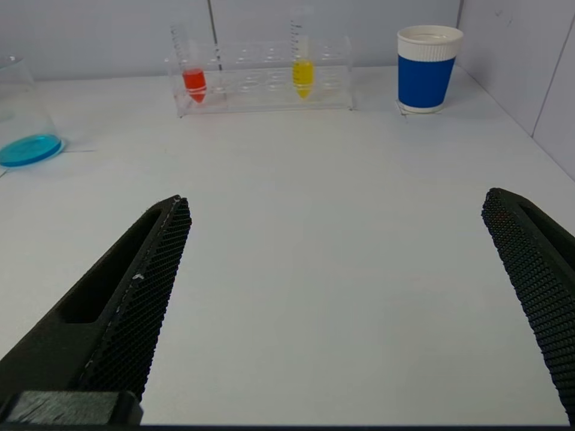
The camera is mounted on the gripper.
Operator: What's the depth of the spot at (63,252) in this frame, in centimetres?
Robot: Somewhere near 33.2 centimetres.
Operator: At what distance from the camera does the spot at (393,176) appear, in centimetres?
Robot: The camera is 38.6 centimetres from the spot at (393,176).
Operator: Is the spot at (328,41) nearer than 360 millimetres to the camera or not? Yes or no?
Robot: No
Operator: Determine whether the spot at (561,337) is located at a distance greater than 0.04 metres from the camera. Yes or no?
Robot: Yes
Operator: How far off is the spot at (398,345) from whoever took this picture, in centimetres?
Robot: Depth: 23.7 centimetres.
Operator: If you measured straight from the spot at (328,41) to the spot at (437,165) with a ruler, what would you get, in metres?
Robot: Estimated: 0.358 metres.
